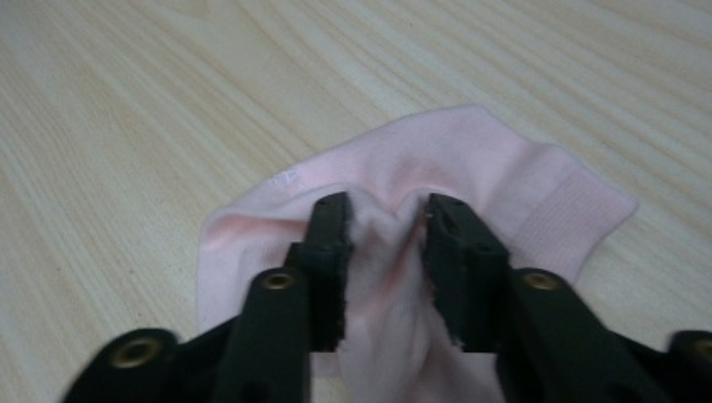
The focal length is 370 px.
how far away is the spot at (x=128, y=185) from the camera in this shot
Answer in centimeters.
13.8
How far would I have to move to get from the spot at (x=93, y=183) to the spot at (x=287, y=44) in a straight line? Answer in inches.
3.7
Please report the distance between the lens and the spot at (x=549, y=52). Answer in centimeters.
13.2
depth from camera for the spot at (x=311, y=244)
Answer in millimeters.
74
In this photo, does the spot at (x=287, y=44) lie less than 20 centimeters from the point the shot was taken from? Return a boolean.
True
